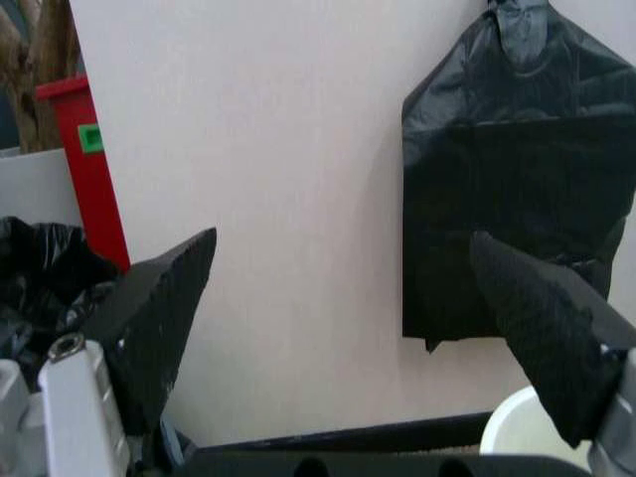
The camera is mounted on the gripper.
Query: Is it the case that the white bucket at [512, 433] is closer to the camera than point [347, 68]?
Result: yep
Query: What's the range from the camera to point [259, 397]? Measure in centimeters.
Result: about 56.3 cm
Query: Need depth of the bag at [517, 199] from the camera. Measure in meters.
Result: about 0.435 m
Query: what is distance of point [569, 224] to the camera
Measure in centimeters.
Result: about 44.0 cm
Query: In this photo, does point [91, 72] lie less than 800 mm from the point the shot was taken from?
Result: yep
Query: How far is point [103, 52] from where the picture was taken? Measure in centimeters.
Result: about 45.0 cm
